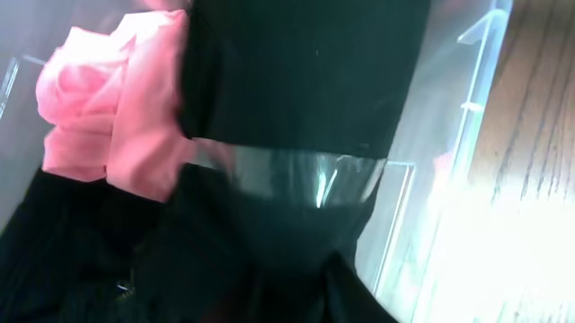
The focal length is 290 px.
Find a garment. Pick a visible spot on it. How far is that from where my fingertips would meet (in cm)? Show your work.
Where the fingertips would meet: at (286, 265), depth ≈ 9.5 cm
Garment: at (106, 94), depth ≈ 20.0 cm
Ahead = object depth - fingertip depth = 20.0 - 9.5 = 10.5 cm
Right of the fingertips ≈ -12.6 cm
Down from the fingertips ≈ -8.0 cm
Total distance = √(ahead² + right² + down²) = √(10.5² + (-12.6)² + (-8.0)²) = 18.2 cm
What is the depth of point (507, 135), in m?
0.249
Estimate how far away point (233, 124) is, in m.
0.177
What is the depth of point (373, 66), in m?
0.179
